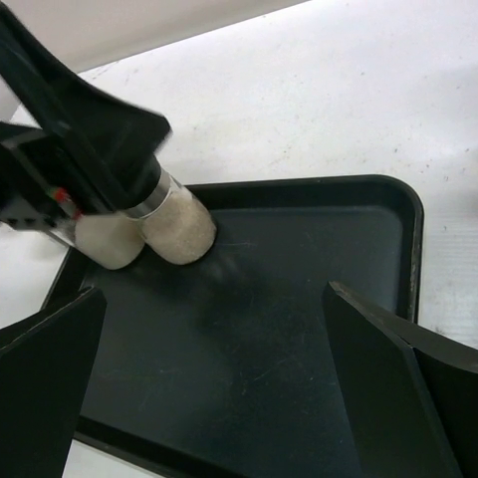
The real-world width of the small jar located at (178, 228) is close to 5.8 centimetres.
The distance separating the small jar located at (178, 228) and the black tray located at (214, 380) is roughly 12.7 centimetres.
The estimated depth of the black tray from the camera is 30.0 centimetres.
